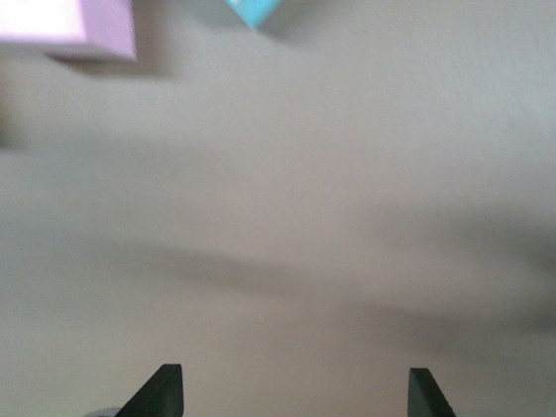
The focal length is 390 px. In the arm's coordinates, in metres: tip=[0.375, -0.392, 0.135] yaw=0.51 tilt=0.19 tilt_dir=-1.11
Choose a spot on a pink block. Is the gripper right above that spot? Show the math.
Pink block: pixel (71, 29)
Spot straight below the gripper: (308, 271)
Gap right in the picture ≈ -0.121 m
Gap up in the picture ≈ 0.161 m
Picture right, in the arm's axes = (cos(yaw), sin(yaw)) = (cos(0.51), sin(0.51)) = (0.873, 0.488)
Picture up, in the arm's axes = (-sin(yaw), cos(yaw)) = (-0.488, 0.873)
Move = gap right * picture right + gap up * picture up = -0.121 * (0.873, 0.488) + 0.161 * (-0.488, 0.873) = (-0.184, 0.082) m
Target = tip + move = (0.375, -0.392) + (-0.184, 0.082) = (0.191, -0.310) m
Length of the move = sqrt((-0.184)^2 + 0.082^2) = 0.201 m
Lined up (within 0.02 m)? 0.201 >= 0.02, so no
